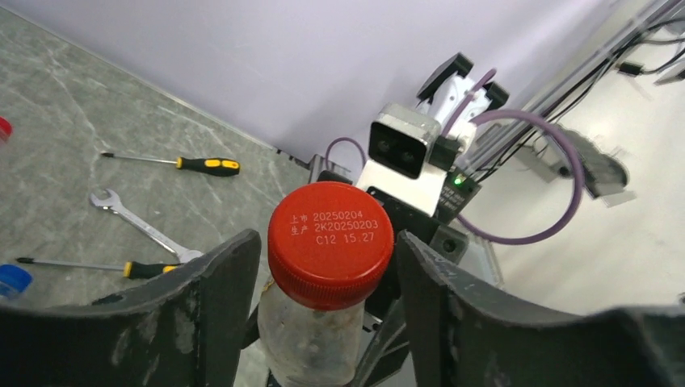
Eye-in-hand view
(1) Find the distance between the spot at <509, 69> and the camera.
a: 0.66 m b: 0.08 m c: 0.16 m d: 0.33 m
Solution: a
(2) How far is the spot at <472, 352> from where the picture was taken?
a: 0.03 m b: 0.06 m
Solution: b
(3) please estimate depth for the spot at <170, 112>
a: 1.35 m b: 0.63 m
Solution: b
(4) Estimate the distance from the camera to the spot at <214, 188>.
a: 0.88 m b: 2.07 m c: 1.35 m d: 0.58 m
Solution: d
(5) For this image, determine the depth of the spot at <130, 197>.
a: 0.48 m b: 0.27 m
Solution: a
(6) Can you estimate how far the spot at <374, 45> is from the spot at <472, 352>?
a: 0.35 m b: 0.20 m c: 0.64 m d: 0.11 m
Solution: c
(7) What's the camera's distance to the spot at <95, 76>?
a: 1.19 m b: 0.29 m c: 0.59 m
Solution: c
